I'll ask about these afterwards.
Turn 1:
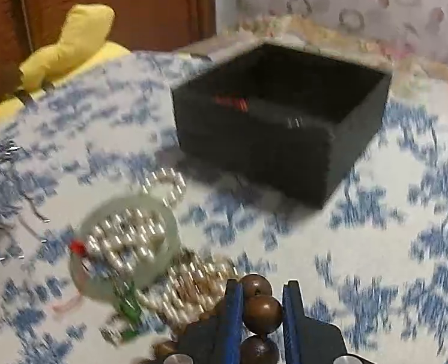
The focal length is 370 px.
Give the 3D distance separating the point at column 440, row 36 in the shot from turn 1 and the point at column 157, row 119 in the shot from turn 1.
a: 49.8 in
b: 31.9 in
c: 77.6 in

c

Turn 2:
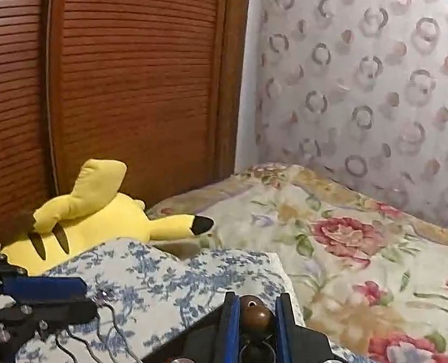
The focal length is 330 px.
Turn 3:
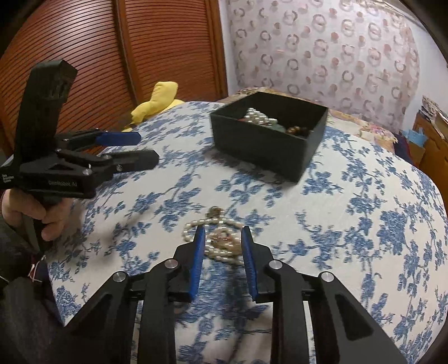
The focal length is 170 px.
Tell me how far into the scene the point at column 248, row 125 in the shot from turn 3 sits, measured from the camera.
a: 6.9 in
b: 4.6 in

a

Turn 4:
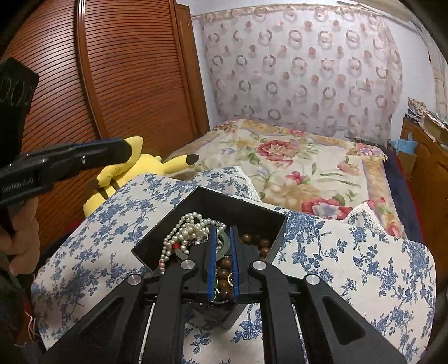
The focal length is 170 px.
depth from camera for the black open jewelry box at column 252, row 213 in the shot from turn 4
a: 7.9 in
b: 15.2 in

a

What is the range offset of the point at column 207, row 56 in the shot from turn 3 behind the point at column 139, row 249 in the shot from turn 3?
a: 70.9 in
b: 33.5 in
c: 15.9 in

b

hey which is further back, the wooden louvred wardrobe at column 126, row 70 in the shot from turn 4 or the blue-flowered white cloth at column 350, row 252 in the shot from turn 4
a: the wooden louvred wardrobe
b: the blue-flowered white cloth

a

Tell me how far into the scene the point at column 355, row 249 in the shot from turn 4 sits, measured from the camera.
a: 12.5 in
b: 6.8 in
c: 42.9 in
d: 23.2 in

b

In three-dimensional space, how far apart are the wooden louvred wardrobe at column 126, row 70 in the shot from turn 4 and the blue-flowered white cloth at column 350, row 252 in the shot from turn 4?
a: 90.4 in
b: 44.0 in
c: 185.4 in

b

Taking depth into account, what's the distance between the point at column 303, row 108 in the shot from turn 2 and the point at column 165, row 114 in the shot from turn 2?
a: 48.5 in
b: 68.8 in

a

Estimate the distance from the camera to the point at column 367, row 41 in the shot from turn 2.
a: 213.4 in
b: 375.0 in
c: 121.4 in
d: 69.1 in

d

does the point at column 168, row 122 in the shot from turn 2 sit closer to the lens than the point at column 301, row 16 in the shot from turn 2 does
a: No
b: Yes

b

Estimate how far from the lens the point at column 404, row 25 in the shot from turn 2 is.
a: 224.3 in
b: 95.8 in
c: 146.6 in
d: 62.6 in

d

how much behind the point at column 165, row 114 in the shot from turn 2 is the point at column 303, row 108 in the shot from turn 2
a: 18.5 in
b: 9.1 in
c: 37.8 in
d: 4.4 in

c

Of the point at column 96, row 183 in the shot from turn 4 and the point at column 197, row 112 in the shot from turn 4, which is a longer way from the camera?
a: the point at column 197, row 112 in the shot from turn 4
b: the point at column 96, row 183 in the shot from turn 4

a

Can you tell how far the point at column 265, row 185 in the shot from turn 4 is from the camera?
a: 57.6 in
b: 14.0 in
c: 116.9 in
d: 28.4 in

d

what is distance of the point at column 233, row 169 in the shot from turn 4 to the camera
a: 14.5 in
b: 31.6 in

b

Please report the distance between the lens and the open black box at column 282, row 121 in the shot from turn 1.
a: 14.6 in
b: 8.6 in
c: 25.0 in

b

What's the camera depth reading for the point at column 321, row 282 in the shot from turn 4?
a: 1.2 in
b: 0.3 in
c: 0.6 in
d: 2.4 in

d

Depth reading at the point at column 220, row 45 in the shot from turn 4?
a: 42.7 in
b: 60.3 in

b

